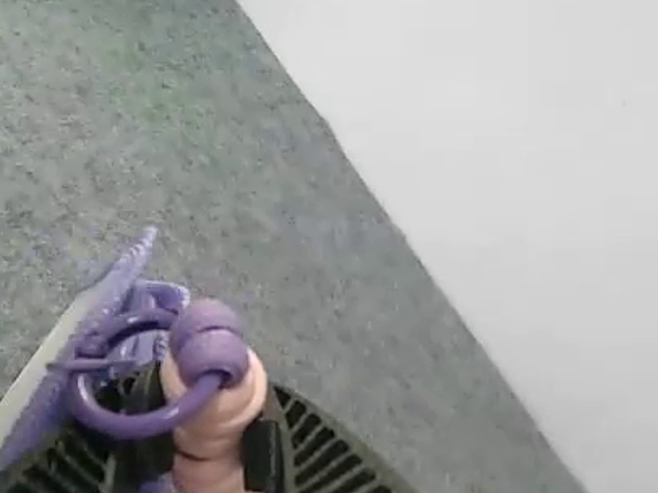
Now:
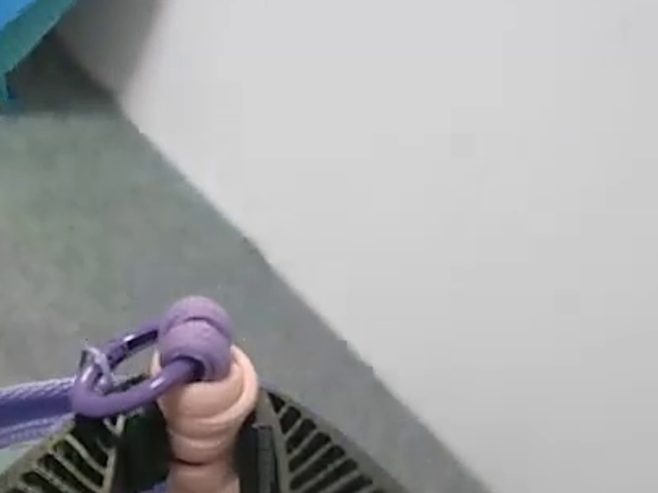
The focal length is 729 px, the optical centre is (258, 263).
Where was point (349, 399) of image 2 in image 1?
[393, 287]
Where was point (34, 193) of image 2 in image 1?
[130, 46]
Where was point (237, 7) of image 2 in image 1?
out of view
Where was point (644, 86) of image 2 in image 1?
out of view
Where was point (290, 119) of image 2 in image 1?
[387, 8]
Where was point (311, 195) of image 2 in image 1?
[394, 88]
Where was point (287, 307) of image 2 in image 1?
[350, 193]
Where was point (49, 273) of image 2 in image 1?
[136, 124]
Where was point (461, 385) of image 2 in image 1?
[501, 291]
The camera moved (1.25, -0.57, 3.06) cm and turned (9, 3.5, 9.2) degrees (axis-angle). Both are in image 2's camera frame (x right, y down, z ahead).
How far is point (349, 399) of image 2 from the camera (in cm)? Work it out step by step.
Match in image 1: (393, 287)
Lens distortion: small
With the camera's turn undone = (393, 287) rotated by (-9, -3.5, -9.2) degrees = (361, 383)
Disparity in y = 383 - 399 = -16 px
Pixels from centre = 383 - 263 = 120 px
Depth = (focal length · move down - pixels from centre · move ahead) / disparity = (729 · (-0.57) - 120 · 3.06) / (-16) = (-415.53 - 367.2) / (-16) = -782.73 / (-16) = 48.9 cm
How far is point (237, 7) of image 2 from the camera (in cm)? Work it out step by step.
Match in image 1: out of view, so can't triangulate
Depth by eye ≈ 51.0 cm
